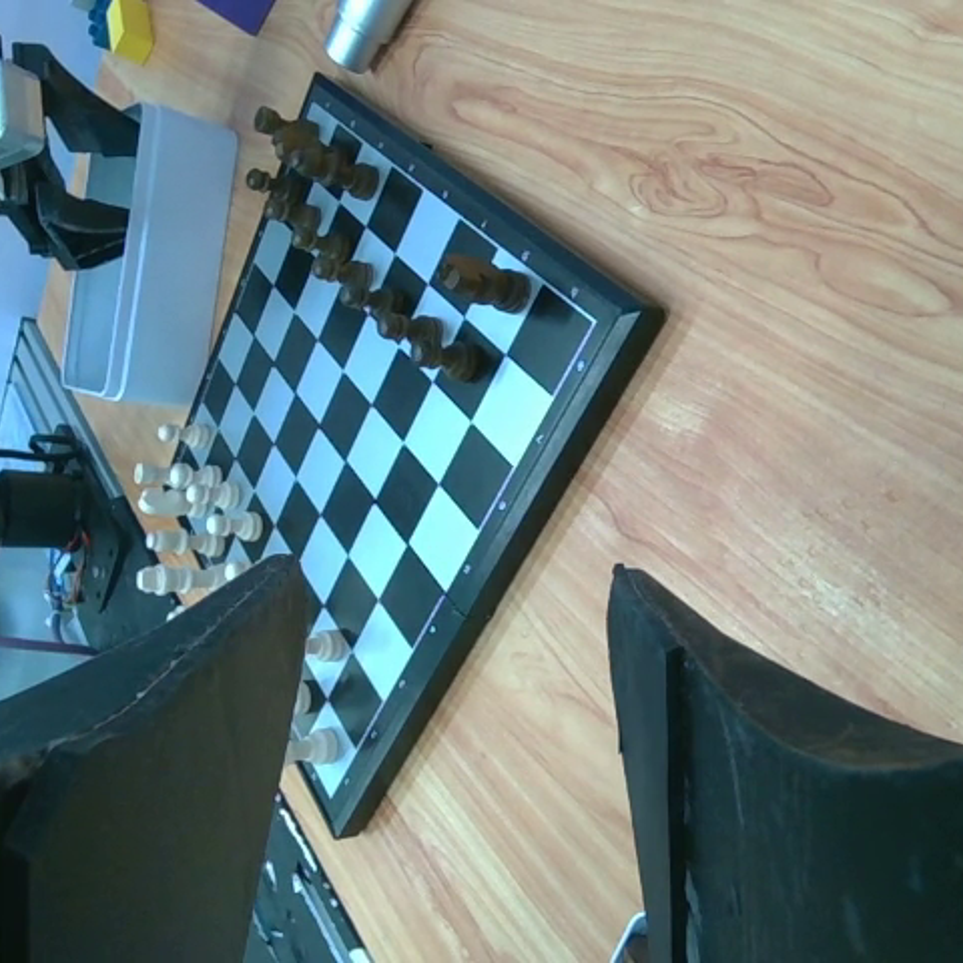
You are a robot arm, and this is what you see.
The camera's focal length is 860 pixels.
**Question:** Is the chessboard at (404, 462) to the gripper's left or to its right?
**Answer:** Left.

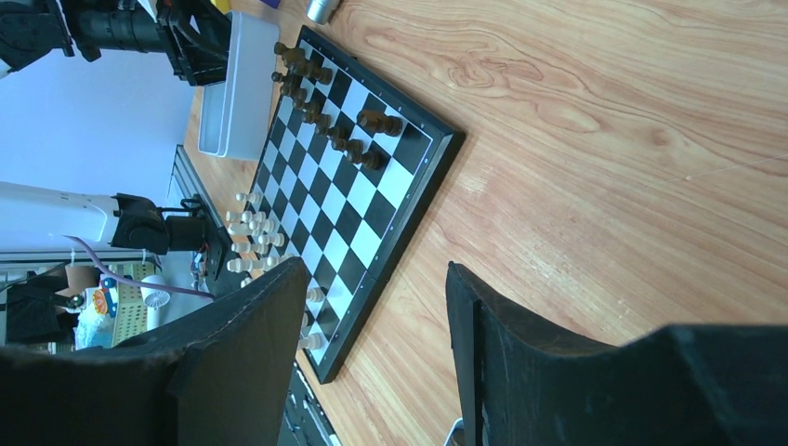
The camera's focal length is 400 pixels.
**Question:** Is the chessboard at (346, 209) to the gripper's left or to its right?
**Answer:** Left.

